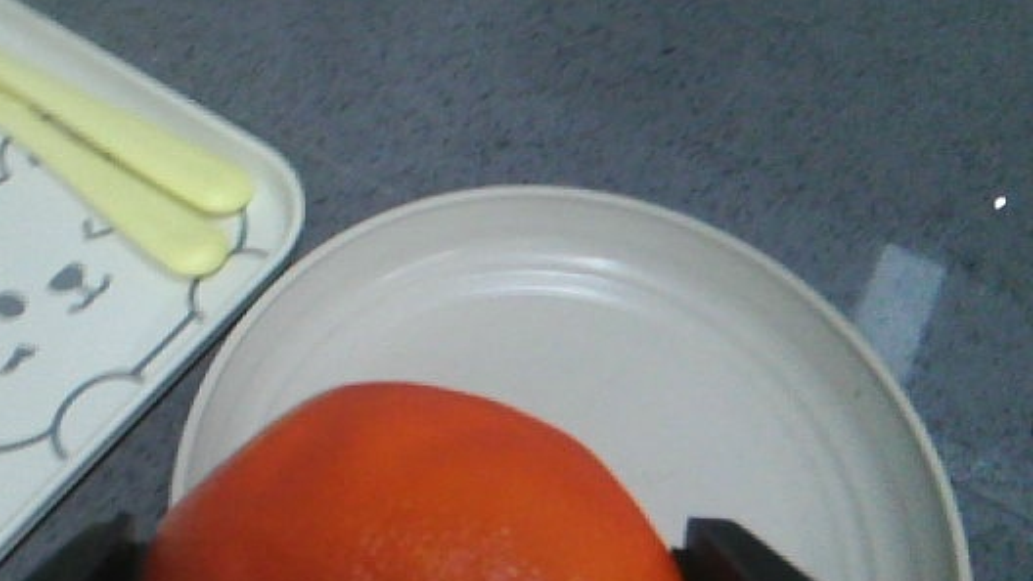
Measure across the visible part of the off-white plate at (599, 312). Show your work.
Physical size ≈ 18.7 cm
Opposite edges: (246, 314), (940, 465)
Apparent size = √((940 - 246)² + (465 - 314)²) = 710 px
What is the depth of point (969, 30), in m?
0.391
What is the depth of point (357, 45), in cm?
36.5
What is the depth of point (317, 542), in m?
0.093
